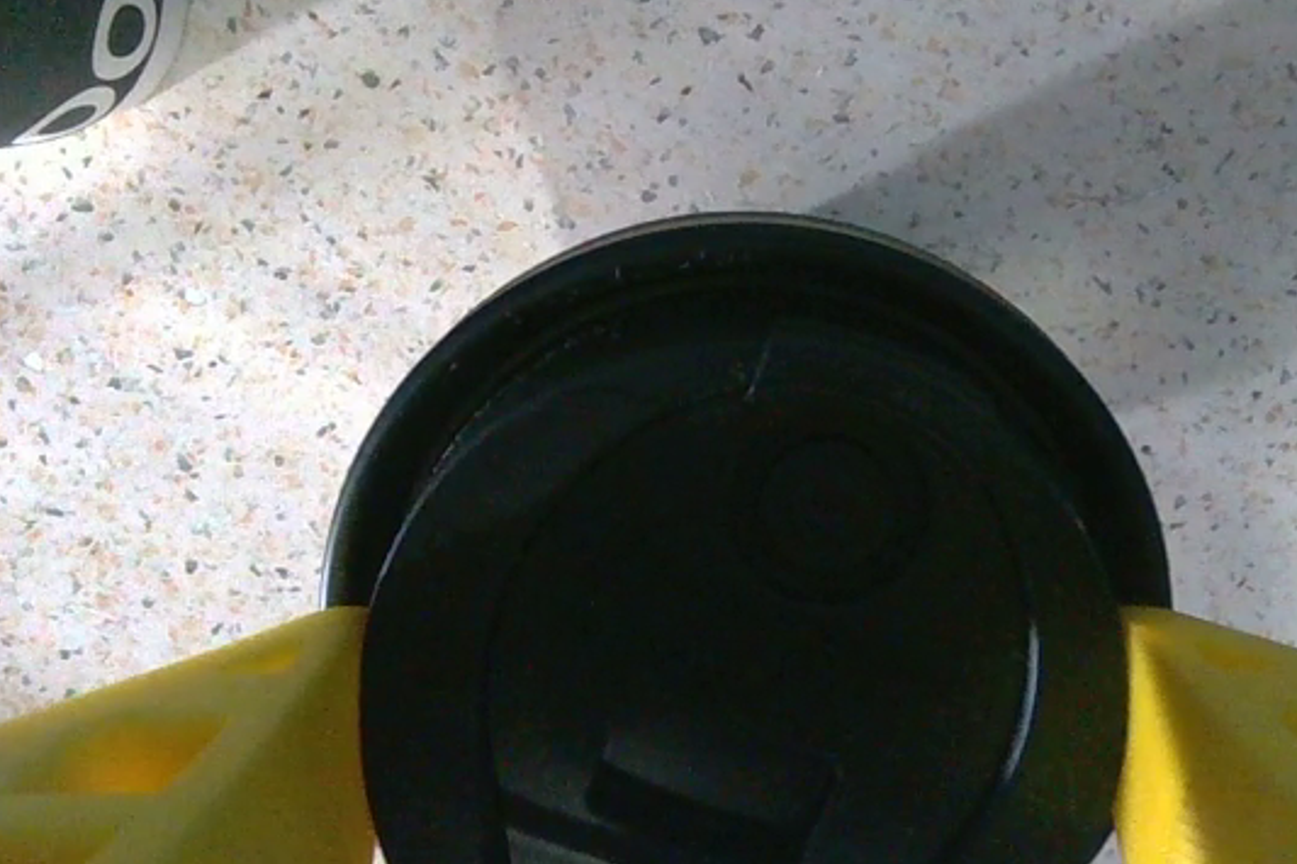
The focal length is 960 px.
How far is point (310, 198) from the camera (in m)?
0.20
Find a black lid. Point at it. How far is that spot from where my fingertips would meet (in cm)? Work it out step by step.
Where the fingertips would meet: pixel (745, 663), depth: about 9.3 cm
Black lid: pixel (745, 602), depth: about 8.9 cm
Ahead = object depth - fingertip depth = 8.9 - 9.3 = -0.4 cm
Right of the fingertips: about 0.0 cm
Down from the fingertips: about -0.7 cm
Straight-line distance = sqrt(ahead^2 + right^2 + down^2) = sqrt((-0.4)^2 + 0.0^2 + (-0.7)^2) = 0.8 cm
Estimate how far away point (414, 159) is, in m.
0.20
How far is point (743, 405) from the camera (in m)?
0.09
